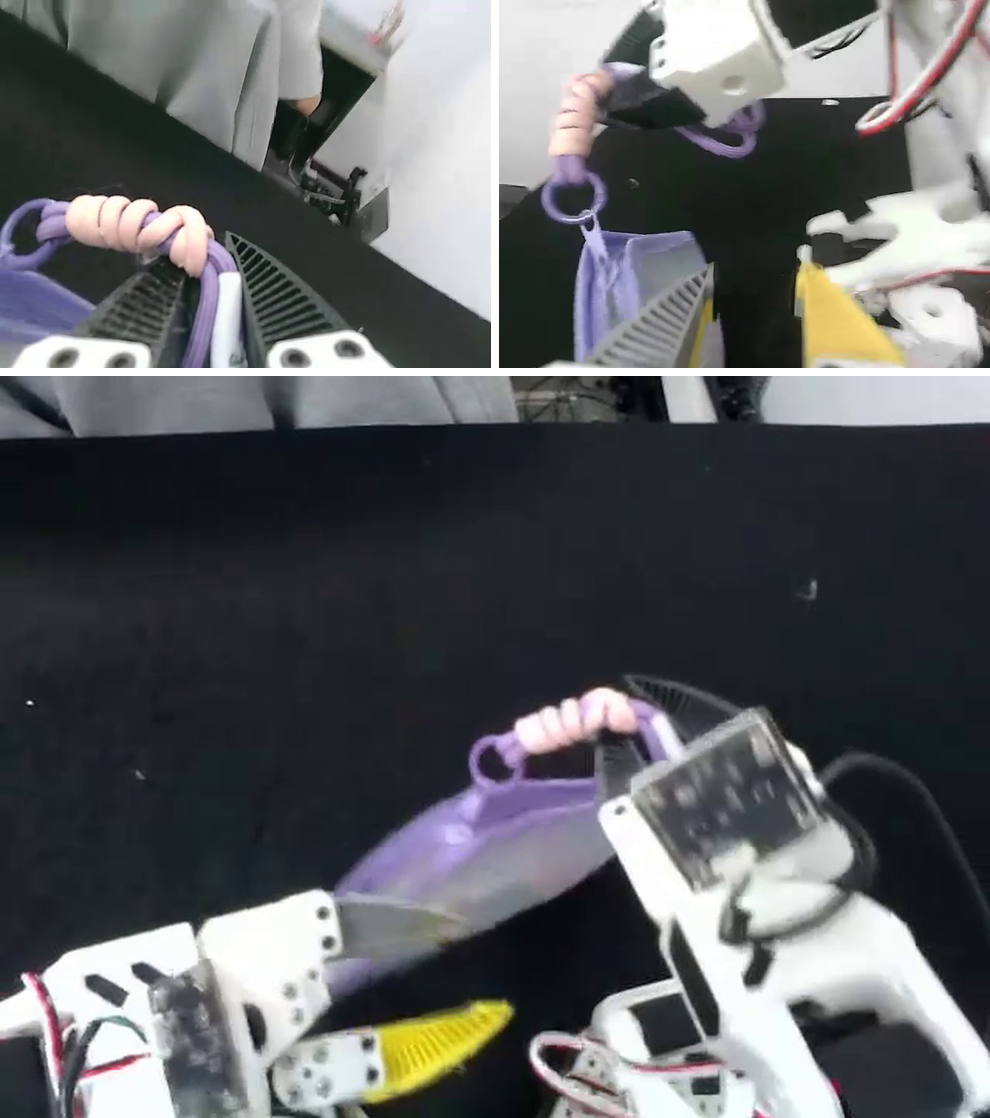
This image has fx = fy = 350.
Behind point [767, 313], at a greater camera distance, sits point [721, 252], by 0.063 metres.
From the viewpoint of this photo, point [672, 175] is 0.529 metres away.
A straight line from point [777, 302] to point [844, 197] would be 0.166 metres long.
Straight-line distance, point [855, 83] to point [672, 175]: 0.387 metres.
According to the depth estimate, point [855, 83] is 0.658 metres from the camera.
